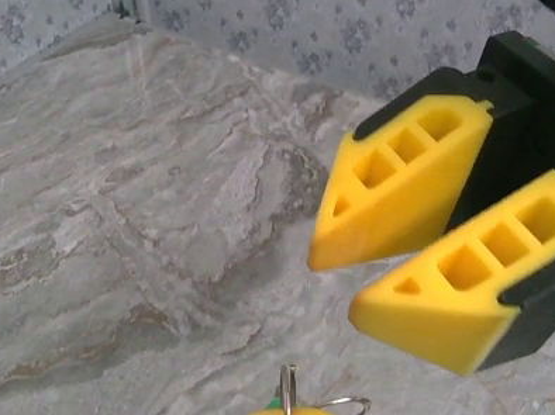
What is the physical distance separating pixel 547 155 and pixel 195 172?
439 mm

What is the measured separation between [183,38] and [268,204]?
33.9cm

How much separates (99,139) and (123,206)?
109 millimetres

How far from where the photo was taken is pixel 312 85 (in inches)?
27.65

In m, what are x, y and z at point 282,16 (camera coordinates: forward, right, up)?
(0.771, 0.007, 0.262)

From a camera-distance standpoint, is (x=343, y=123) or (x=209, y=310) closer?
(x=209, y=310)

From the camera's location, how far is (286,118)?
648 mm

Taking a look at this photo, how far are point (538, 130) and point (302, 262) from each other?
340mm

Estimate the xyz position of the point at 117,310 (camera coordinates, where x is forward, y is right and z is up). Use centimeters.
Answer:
(44.7, -13.0, -8.4)

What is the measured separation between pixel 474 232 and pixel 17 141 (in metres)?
0.565

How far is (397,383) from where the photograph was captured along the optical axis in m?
0.415

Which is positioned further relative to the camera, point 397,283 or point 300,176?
point 300,176

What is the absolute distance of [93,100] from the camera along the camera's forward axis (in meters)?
0.653

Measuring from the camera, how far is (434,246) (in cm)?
13.9

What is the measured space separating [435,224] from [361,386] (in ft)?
0.868

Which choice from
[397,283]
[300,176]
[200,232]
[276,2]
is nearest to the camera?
[397,283]

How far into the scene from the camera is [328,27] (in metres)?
0.749

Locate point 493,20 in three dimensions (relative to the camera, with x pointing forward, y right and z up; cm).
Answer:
(64.4, 24.9, 21.5)

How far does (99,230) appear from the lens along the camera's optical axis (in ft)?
1.670

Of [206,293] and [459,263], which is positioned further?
[206,293]

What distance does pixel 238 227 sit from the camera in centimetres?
52.2

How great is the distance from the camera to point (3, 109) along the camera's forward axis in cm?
63.2

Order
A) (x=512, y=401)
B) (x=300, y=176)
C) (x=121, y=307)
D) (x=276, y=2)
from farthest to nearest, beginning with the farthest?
1. (x=276, y=2)
2. (x=300, y=176)
3. (x=121, y=307)
4. (x=512, y=401)
